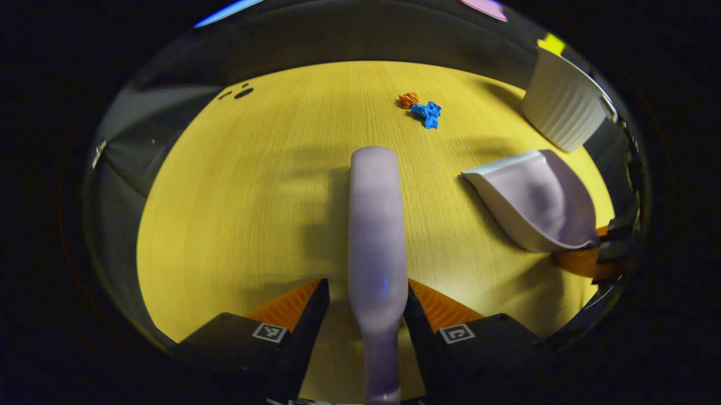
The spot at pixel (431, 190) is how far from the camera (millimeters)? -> About 174 millimeters from the camera.
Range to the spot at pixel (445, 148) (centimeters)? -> About 20.0 centimeters.
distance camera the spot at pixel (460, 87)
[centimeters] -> Its depth is about 28.4 centimeters.
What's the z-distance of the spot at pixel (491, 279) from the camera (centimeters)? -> Somewhere near 12.9 centimeters.
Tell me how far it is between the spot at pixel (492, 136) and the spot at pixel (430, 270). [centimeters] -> approx 23.8 centimeters
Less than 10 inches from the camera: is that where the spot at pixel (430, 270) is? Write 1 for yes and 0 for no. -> 1
